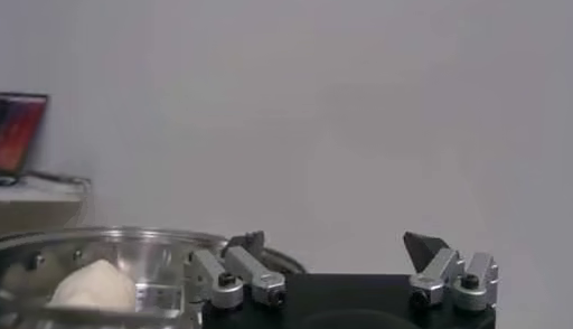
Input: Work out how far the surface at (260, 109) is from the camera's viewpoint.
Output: 70.8 centimeters.
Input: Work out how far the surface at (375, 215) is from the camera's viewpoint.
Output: 57.0 centimeters.
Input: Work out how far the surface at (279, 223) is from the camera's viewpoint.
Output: 66.3 centimeters.
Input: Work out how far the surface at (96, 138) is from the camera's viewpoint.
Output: 96.0 centimeters.
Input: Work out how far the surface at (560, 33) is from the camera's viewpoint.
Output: 45.7 centimeters.
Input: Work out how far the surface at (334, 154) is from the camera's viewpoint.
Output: 61.8 centimeters.
